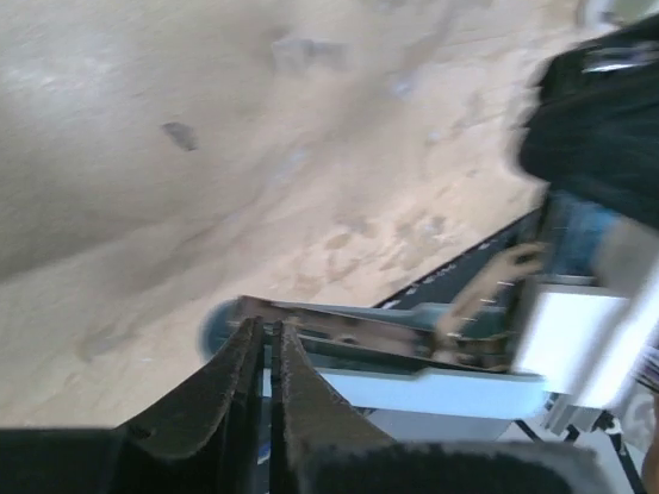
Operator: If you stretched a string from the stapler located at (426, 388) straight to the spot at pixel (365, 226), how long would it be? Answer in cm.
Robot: approx 13.0 centimeters
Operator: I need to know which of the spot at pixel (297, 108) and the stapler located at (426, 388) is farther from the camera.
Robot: That would be the spot at pixel (297, 108).
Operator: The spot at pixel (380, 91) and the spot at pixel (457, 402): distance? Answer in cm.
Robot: I'd say 13.2 centimeters.
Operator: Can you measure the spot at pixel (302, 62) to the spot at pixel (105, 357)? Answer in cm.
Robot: It's about 12.6 centimeters.
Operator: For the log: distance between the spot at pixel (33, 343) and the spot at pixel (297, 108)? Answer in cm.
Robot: My estimate is 11.9 centimeters.
